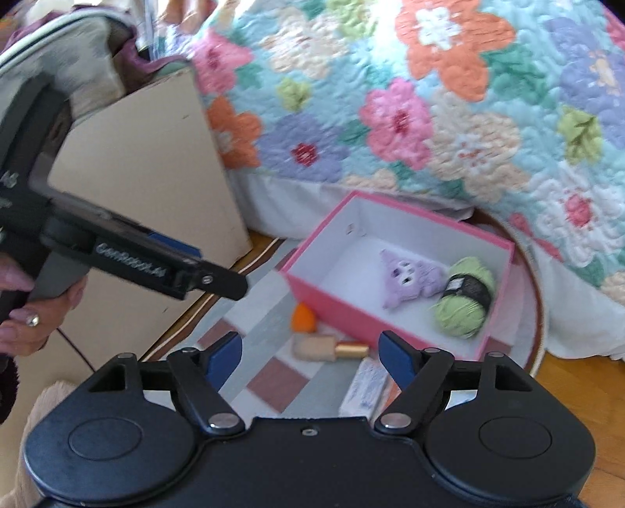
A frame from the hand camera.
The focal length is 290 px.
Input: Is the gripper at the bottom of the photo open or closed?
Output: Open
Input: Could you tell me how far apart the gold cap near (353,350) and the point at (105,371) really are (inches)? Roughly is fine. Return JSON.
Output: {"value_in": 14}
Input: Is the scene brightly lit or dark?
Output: Brightly lit
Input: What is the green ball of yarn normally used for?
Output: It is normally used for knitting or crocheting.
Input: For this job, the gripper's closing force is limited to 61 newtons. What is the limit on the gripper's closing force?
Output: 61 newtons
